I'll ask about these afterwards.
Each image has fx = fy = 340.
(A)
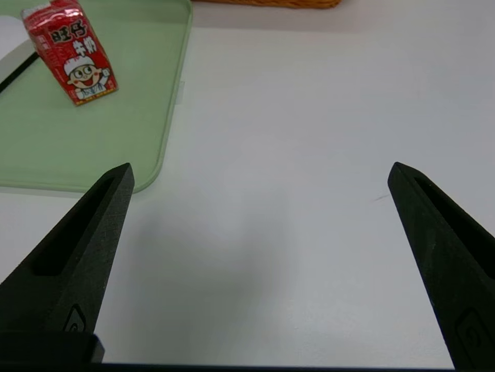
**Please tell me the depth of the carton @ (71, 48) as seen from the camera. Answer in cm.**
28.2 cm

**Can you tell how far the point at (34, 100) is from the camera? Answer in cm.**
33.5 cm

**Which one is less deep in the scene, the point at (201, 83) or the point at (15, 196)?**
the point at (15, 196)

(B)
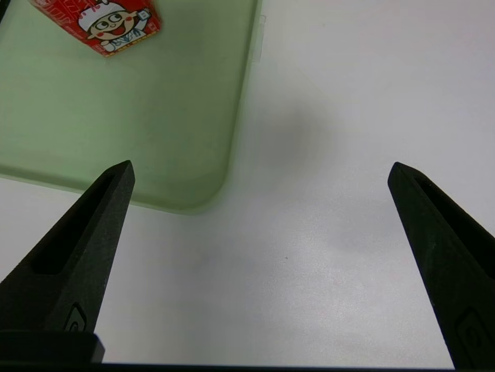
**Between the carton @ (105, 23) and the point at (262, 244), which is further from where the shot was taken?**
the point at (262, 244)

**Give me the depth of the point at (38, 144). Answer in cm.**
23.9 cm

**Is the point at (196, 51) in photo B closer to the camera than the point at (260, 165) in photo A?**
yep

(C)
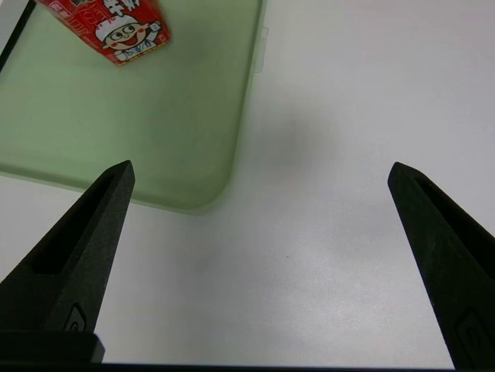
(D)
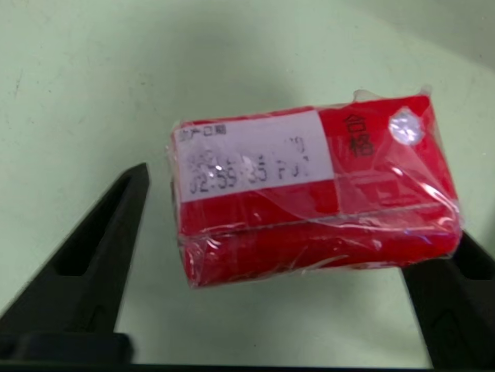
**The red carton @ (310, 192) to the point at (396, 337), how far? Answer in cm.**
11.9 cm

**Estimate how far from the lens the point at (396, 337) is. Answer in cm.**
14.1 cm

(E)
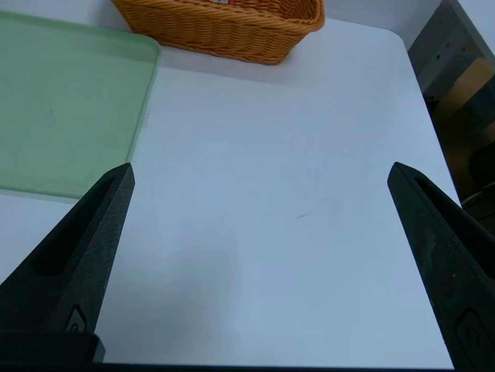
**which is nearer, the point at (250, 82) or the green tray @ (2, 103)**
the green tray @ (2, 103)

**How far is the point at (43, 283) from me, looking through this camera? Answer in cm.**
6.7 cm

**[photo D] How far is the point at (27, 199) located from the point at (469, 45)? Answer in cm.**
20.9 cm

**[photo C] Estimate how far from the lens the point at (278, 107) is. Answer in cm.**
24.0 cm

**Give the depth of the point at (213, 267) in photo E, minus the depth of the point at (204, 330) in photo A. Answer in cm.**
7.2 cm

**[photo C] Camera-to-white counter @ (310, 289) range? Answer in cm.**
24.0 cm

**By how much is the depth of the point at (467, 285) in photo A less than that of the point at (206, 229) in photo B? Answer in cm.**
15.7 cm

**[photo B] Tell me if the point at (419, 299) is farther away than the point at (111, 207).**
yep

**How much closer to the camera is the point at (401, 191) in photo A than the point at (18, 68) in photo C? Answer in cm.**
14.3 cm

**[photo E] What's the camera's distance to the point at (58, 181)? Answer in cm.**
33.1 cm

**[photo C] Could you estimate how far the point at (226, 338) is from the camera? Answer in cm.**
24.6 cm

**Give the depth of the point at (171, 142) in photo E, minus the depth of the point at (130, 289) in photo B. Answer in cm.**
14.6 cm

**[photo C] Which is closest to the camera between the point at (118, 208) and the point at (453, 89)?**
the point at (118, 208)

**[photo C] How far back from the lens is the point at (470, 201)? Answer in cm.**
23.1 cm

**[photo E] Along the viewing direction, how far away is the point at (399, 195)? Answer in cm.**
11.4 cm

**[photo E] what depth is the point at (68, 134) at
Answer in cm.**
36.4 cm

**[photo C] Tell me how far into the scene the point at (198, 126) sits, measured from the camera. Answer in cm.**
24.3 cm

